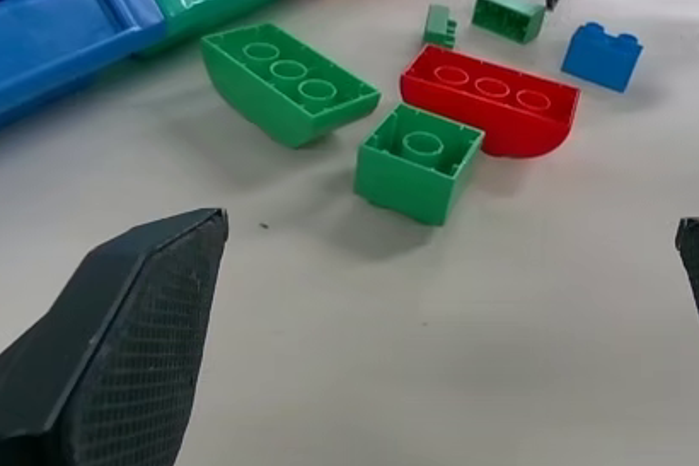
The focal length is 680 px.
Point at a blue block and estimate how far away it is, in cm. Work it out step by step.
Location: (602, 58)
Endpoints: (570, 45), (635, 66)
Size in the image = sqrt((635 - 570)**2 + (66 - 45)**2) = 68 px
True size ~ 2.9 cm
Distance = focal length * true size / size in the image = 680 * 2.9 / 68 = 29.0 cm
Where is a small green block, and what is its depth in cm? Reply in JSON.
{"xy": [288, 89], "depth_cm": 22.5}
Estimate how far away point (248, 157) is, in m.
0.217
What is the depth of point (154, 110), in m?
0.230
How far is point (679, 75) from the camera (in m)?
0.318
